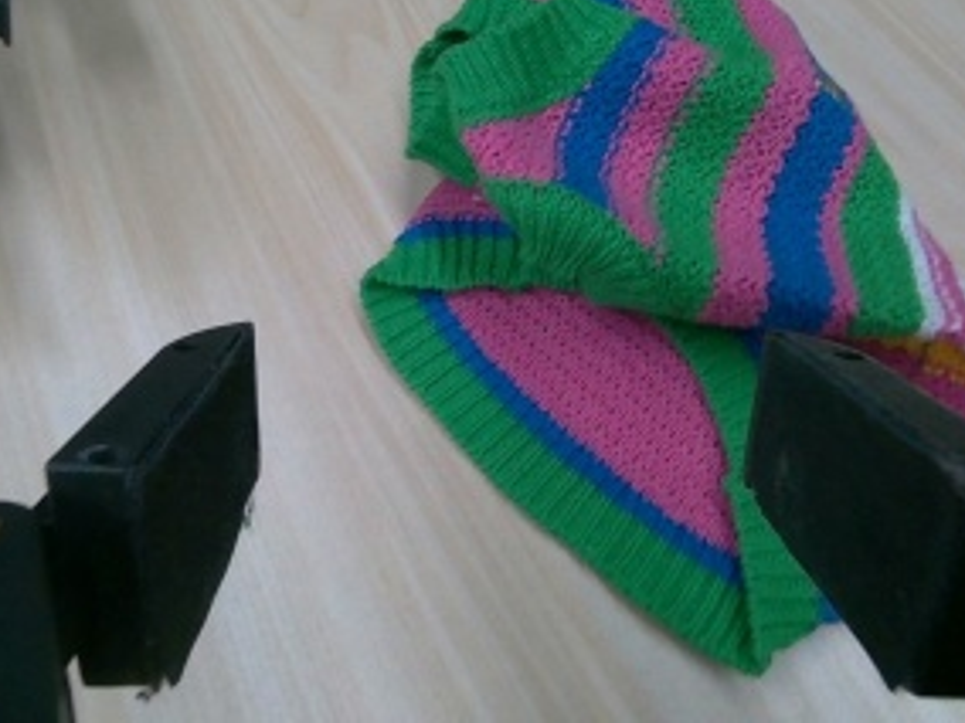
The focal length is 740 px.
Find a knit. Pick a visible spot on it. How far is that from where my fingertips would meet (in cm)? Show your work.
Where the fingertips would meet: pixel (488, 358), depth ≈ 11.2 cm
Knit: pixel (664, 215), depth ≈ 18.8 cm
Forward = object depth - fingertip depth = 18.8 - 11.2 = 7.6 cm
Right of the fingertips ≈ 5.1 cm
Down from the fingertips ≈ -3.2 cm
Total distance = √(forward² + right² + down²) = √(7.6² + 5.1² + (-3.2)²) = 9.7 cm
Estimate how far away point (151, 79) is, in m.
0.28
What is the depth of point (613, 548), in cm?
18.8
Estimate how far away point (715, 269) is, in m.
0.18
